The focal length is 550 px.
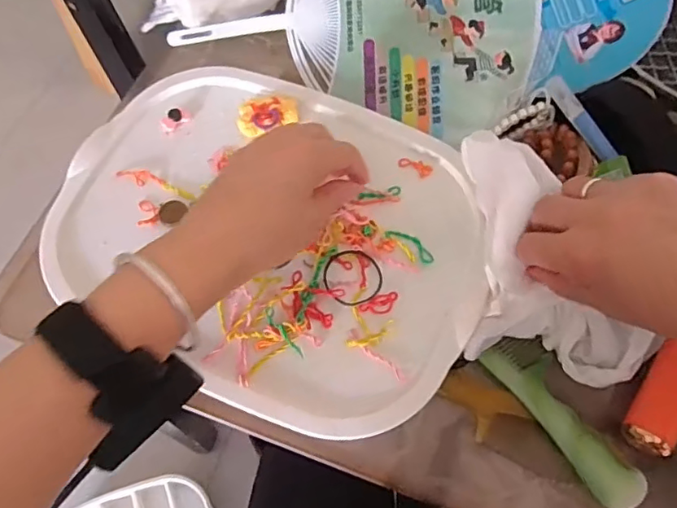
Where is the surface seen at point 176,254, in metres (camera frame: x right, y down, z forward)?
(-0.079, 0.000, 0.267)

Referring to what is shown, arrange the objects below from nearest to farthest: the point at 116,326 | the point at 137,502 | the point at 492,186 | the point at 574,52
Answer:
the point at 116,326
the point at 492,186
the point at 574,52
the point at 137,502

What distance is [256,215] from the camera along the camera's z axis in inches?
11.68

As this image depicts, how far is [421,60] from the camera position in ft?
1.448

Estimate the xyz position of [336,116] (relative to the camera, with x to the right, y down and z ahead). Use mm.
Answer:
(-2, -108, 431)

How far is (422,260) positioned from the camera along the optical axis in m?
0.392

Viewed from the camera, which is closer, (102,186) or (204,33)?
(102,186)

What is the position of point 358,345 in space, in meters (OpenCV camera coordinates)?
(0.013, 0.062, 0.368)

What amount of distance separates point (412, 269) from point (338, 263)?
0.172 ft

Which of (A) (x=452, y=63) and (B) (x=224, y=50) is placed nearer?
(A) (x=452, y=63)

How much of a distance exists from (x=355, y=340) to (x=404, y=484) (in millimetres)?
97

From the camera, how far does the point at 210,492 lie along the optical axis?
1.004m

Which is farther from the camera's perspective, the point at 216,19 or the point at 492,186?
the point at 216,19

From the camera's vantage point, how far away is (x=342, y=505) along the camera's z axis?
50.7cm

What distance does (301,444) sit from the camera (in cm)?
35.6

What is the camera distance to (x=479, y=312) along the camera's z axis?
371 millimetres

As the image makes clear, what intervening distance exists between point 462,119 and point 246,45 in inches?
8.62

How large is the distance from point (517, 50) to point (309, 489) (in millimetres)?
424

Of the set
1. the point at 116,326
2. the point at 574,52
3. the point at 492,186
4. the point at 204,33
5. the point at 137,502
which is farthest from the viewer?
the point at 137,502

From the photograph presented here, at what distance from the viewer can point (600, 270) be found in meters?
0.298

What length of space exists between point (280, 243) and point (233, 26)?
275mm

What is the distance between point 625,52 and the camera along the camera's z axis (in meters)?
0.394

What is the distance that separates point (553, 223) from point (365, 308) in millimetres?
134
